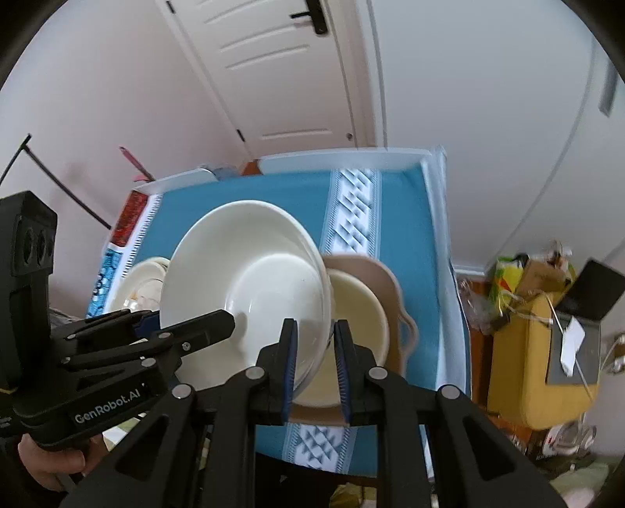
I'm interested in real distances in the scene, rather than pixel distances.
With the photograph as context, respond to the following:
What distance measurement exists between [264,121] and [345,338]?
154.8cm

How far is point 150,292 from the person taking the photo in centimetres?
30.8

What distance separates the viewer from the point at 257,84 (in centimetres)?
102.9

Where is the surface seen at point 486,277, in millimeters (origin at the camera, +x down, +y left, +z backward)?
(44, -731, -820)

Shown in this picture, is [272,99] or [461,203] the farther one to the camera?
[272,99]

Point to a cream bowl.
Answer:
(359, 324)

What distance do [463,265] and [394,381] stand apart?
981 mm

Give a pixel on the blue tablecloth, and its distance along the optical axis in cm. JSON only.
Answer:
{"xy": [402, 218], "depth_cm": 27.8}

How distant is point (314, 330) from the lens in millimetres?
137

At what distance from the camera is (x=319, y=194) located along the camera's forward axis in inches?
12.92

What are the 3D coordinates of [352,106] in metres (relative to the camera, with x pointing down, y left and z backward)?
(-0.870, -0.215, -1.083)

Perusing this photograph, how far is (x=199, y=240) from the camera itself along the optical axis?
0.144 m

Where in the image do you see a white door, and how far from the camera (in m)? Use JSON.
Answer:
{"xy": [281, 78], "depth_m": 0.976}

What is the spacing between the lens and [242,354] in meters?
0.157

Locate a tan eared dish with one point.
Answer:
(395, 296)

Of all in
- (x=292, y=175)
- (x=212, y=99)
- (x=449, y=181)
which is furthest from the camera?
(x=212, y=99)

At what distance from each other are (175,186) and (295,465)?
534mm

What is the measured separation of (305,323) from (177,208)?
400 millimetres

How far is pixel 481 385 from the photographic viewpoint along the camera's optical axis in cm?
67.8

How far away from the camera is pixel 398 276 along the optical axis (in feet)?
0.820
